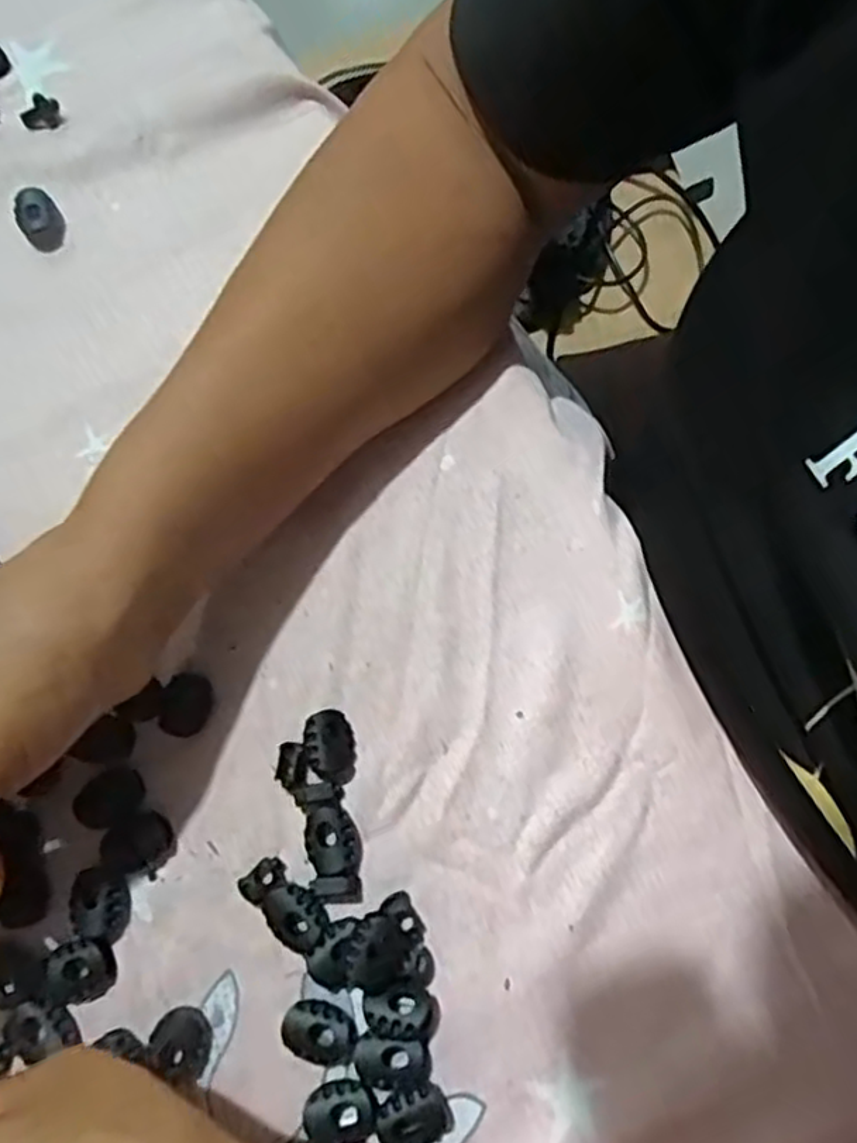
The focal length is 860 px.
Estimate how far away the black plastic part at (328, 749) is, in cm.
29.8
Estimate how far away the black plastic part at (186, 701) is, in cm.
30.6
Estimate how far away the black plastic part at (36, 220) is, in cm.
36.6
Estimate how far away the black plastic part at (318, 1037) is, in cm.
27.4
